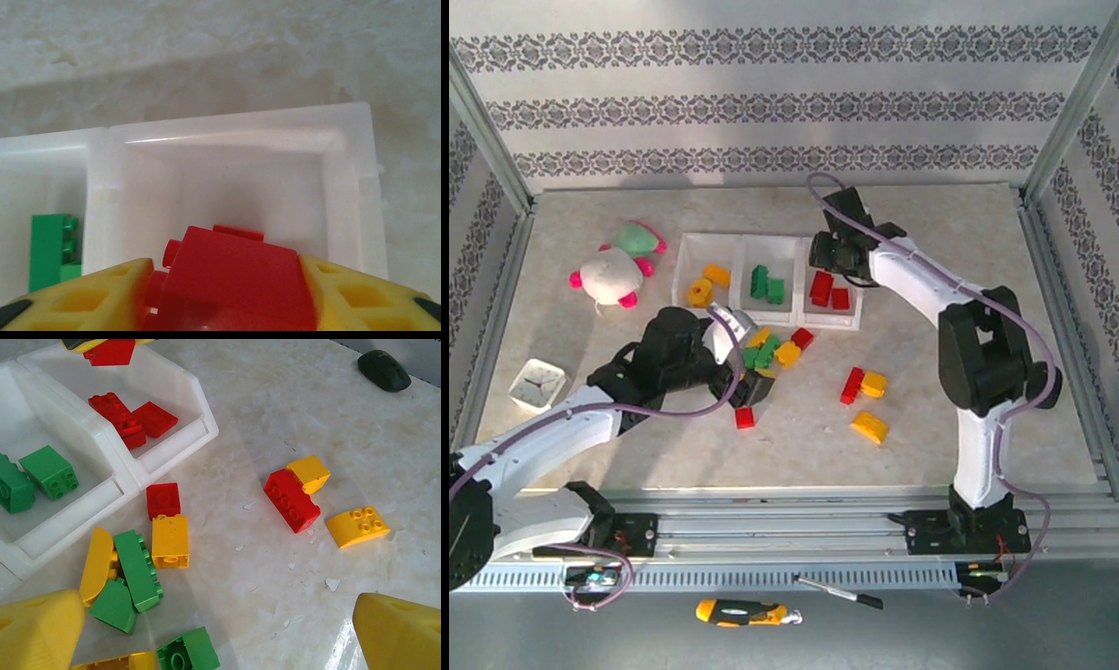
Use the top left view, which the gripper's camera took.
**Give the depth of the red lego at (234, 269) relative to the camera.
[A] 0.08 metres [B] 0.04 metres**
A

